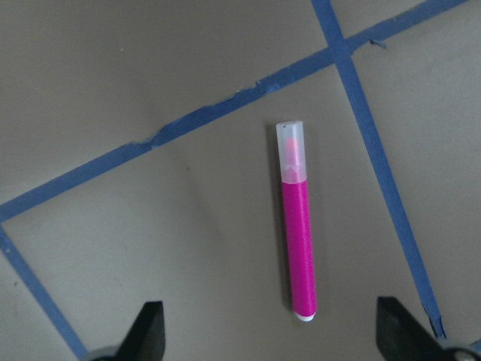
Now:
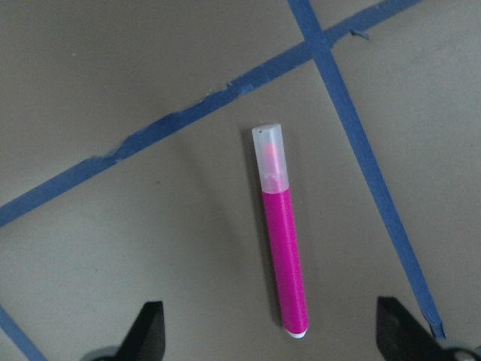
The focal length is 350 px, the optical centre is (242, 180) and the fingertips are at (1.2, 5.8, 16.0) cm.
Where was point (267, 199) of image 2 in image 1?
[286, 189]
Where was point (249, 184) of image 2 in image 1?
[270, 174]
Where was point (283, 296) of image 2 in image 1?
[295, 280]
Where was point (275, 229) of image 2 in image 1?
[291, 217]
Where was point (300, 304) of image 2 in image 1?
[310, 288]
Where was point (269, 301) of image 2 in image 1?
[281, 285]
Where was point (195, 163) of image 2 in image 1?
[223, 153]
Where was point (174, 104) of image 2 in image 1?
[208, 98]
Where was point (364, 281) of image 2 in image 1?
[371, 272]
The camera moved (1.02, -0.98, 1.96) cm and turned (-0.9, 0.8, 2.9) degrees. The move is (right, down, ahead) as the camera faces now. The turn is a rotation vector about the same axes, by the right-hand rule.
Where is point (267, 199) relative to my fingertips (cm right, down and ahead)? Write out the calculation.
Match in image 1: (286, 189)
Lens distortion: small
With the camera's turn undone = (286, 189) rotated by (0.9, -0.8, -2.9) degrees = (281, 181)
Parallax in y = 181 - 199 = -18 px
Pixels from centre = 181 - 180 = 1 px
Depth = (focal length × move down - pixels from centre × move ahead) / parallax = (350 × (-0.98) - 1 × 1.96) / (-18) = (-343 - 1.96) / (-18) = -344.96 / (-18) = 19.2 cm
Right of the camera = (x - centre x) × depth / focal length = (267 - 242) × 19.2 / 350 = 1.4 cm
Down from the camera = (y - centre y) × depth / focal length = (199 - 180) × 19.2 / 350 = 1.0 cm
From the fingertips = (right, down, depth) - fingertips = (1.4, 1.0, 19.2) - (1.2, 5.8, 16.0) = (0.2, -4.8, 3.2) cm
Between the fingers? no
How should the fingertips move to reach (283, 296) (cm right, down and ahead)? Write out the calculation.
Match in image 1: (295, 280)
Lens distortion: small
With the camera's turn undone = (295, 280) rotated by (0.9, -0.8, -2.9) degrees = (295, 271)
Parallax in y = 271 - 296 = -25 px
Pixels from centre = 271 - 180 = 91 px
Depth = (focal length × move down - pixels from centre × move ahead) / parallax = (350 × (-0.98) - 91 × 1.96) / (-25) = (-343 - 178.36) / (-25) = -521.36 / (-25) = 20.9 cm
Right of the camera = (x - centre x) × depth / focal length = (283 - 242) × 20.9 / 350 = 2.4 cm
Down from the camera = (y - centre y) × depth / focal length = (296 - 180) × 20.9 / 350 = 6.9 cm
From the fingertips = (right, down, depth) - fingertips = (2.4, 6.9, 20.9) - (1.2, 5.8, 16.0) = (1.2, 1.1, 4.9) cm
Between the fingers? no
